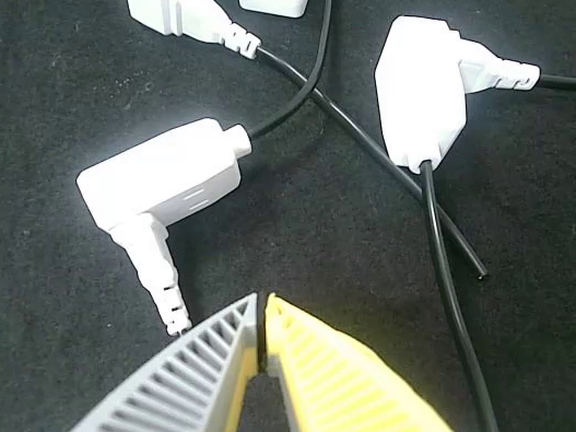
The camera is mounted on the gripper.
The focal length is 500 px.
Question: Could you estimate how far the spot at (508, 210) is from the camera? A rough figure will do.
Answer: It's roughly 18 centimetres from the lens.

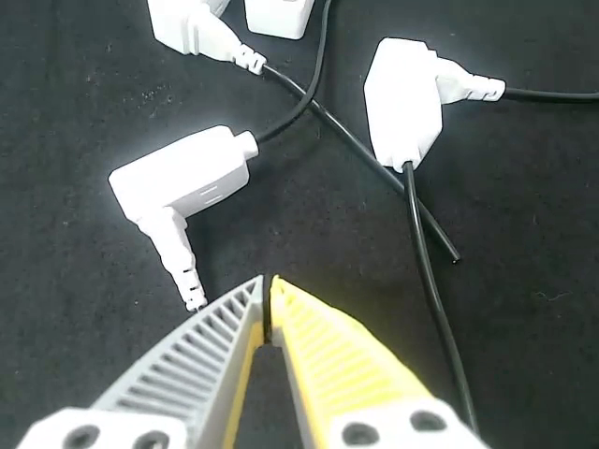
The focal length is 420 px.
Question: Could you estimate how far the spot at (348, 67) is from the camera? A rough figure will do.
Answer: It's roughly 21 centimetres from the lens.

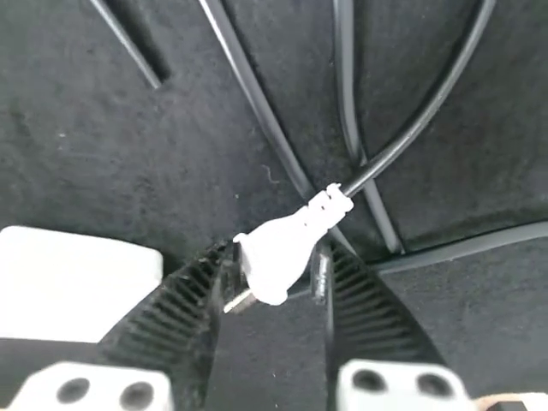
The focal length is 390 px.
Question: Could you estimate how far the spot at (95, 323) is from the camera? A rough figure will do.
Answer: It's roughly 12 centimetres from the lens.

